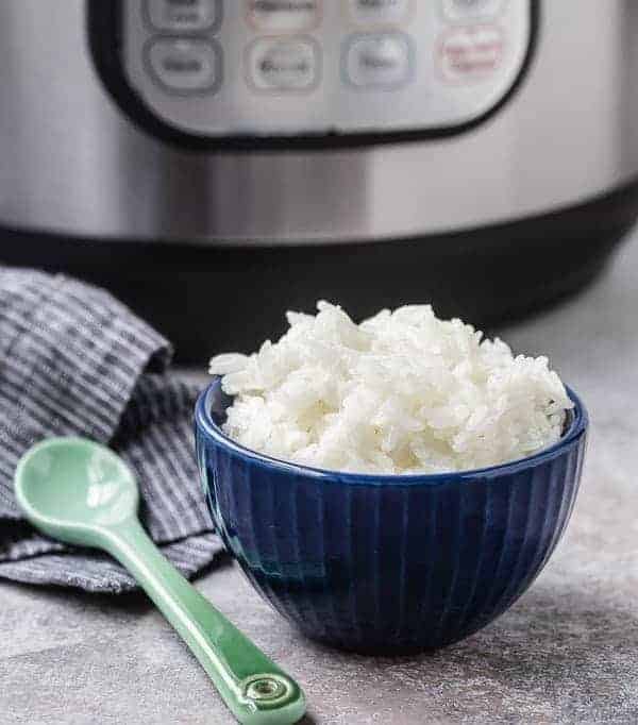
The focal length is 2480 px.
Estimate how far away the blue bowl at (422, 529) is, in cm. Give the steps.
Endpoints: (197, 461), (585, 461)
Actual size ≈ 11.1 cm
Size in pixels = 585 - 197 = 388 px
Depth = focal length × actual size / size in pixels = 2480 × 11.1 / 388 = 70.9 cm
